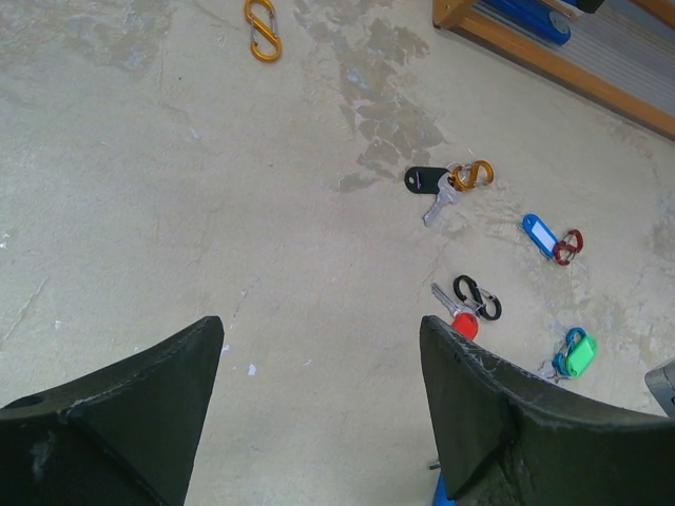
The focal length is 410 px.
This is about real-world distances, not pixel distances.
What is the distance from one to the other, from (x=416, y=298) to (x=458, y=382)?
218mm

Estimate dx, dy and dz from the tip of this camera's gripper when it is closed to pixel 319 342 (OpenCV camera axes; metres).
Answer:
(-0.008, 0.033, 0.129)

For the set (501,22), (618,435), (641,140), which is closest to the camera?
(618,435)

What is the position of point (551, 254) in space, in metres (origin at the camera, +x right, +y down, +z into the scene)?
(0.195, -0.002, 0.382)

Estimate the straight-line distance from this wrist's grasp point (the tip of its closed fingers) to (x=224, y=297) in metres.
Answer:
0.127

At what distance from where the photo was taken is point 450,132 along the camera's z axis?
361 millimetres

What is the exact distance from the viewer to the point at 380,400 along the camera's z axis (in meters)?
0.289

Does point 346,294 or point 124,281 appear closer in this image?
point 124,281

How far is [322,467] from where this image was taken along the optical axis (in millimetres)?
264

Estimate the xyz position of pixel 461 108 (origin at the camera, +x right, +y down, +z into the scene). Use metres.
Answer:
(0.108, -0.135, 0.372)

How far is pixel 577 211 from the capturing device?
1.368ft

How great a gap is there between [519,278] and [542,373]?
8.5 centimetres

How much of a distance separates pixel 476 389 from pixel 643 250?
48.1 cm

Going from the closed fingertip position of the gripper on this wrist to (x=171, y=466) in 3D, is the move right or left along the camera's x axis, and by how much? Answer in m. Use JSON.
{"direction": "left", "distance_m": 0.035}

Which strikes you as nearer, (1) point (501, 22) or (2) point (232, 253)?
(2) point (232, 253)

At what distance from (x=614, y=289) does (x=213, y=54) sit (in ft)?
1.418

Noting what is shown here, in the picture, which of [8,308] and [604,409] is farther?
[8,308]

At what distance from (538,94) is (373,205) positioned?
246 mm

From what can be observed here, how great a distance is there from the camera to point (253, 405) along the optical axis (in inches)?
9.95

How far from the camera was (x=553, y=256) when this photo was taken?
1.260ft

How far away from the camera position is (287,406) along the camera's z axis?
26.1cm

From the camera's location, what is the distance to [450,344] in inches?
4.39

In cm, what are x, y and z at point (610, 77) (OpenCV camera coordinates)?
(31.7, -21.2, 48.1)

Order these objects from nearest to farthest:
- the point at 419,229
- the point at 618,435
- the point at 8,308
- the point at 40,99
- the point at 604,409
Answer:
the point at 618,435 → the point at 604,409 → the point at 8,308 → the point at 40,99 → the point at 419,229

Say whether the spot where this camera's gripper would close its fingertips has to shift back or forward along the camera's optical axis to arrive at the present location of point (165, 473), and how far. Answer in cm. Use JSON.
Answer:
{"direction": "back", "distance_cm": 5.0}

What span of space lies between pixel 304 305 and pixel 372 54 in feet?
0.711

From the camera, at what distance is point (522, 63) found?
0.416 metres
